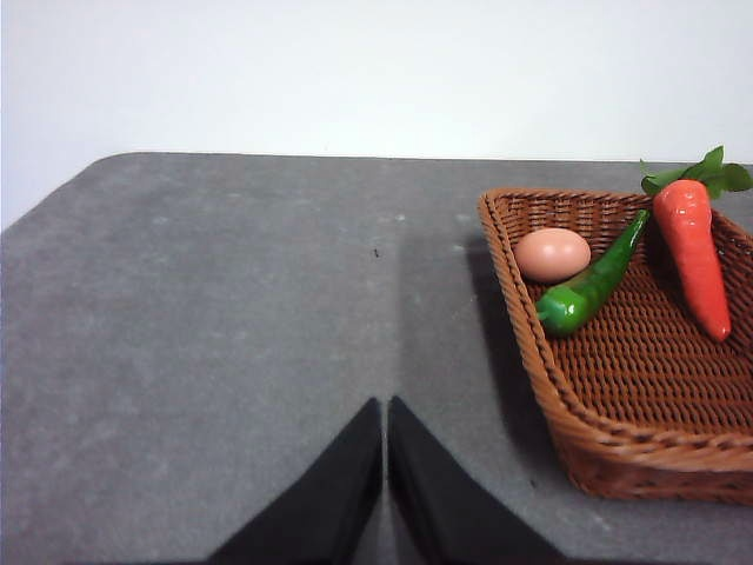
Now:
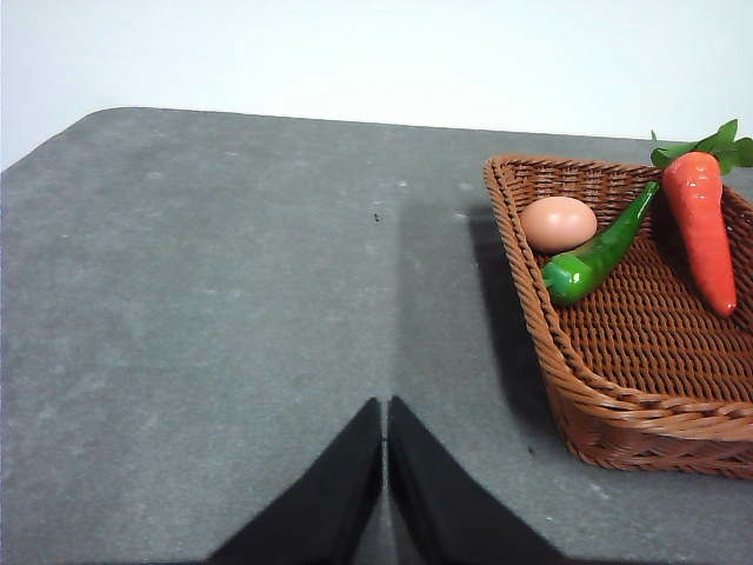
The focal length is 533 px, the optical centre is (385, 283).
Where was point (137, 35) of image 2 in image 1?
[140, 85]
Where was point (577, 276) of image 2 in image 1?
[571, 307]
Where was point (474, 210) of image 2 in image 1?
[472, 241]
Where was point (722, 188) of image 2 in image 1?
[712, 214]
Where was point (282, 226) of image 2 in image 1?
[285, 266]
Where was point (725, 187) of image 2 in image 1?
[714, 212]
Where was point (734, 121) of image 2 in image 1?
[720, 148]
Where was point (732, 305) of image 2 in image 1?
[726, 329]
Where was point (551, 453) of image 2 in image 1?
[553, 486]
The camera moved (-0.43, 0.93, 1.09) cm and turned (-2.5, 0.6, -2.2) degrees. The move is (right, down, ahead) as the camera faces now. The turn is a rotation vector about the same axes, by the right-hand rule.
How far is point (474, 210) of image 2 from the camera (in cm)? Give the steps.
In image 1: (472, 241)
Lens distortion: small
With the camera's turn undone = (472, 241) rotated by (2.5, -0.6, 2.2) degrees = (469, 221)
Shift in y = 221 - 210 = 11 px
Pixels from centre = 221 - 283 = -62 px
Depth = (focal length × move down - pixels from centre × move ahead) / shift = (533 × 0.93 - (-62) × 1.09) / 11 = (495.69 - (-67.58)) / 11 = 563.27 / 11 = 51.2 cm
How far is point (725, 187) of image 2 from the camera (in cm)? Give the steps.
In image 1: (714, 212)
Lens distortion: small
With the camera's turn undone = (714, 212) rotated by (2.5, -0.6, 2.2) degrees = (711, 201)
Shift in x = 711 - 725 = -14 px
Pixels from centre = 711 - 385 = 326 px
Depth = (focal length × move right - pixels from centre × move ahead) / shift = (533 × (-0.43) - 326 × 1.09) / (-14) = (-229.19 - 355.34) / (-14) = -584.53 / (-14) = 41.8 cm
